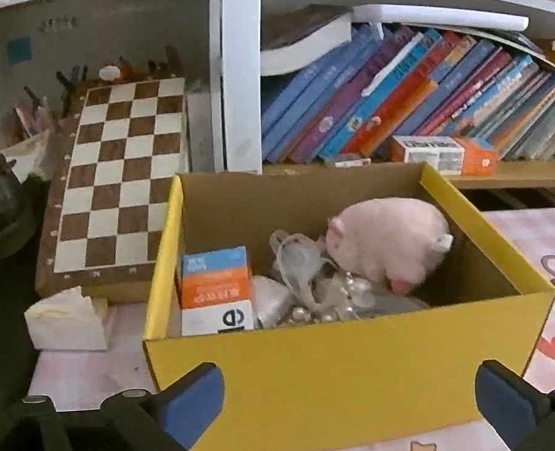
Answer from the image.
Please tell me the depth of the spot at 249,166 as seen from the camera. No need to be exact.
53 cm

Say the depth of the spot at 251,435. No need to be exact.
26 cm

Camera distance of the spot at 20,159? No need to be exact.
56 cm

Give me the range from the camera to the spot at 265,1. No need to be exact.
70 cm

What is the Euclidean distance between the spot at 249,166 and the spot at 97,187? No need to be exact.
18 cm

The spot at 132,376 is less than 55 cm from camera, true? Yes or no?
yes

